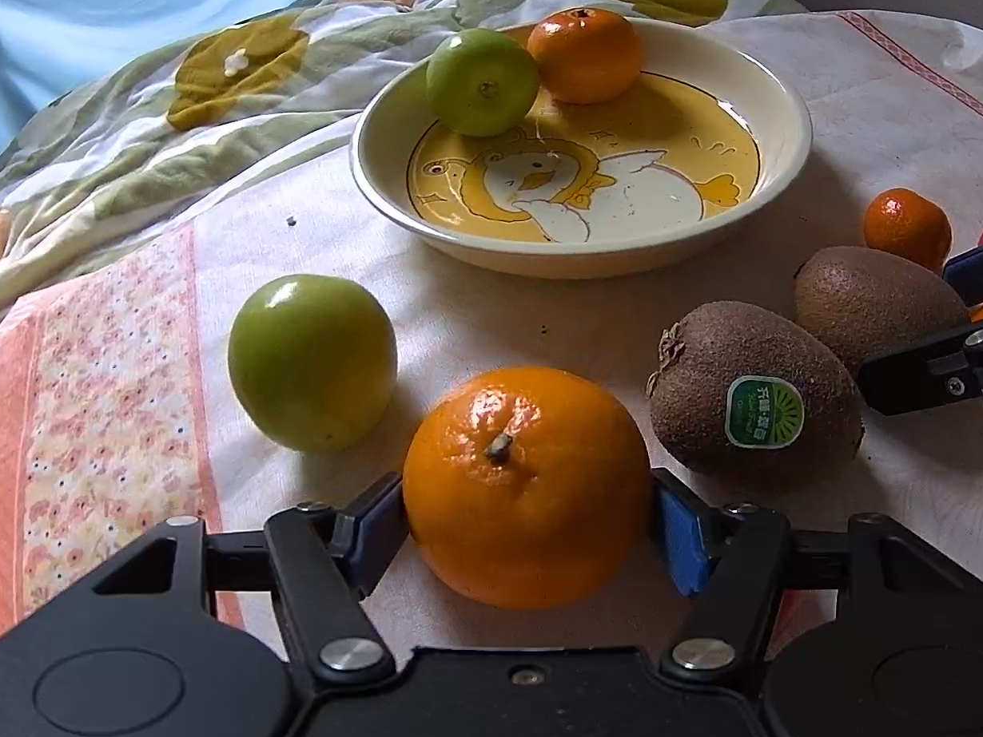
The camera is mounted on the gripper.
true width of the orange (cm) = 5.5
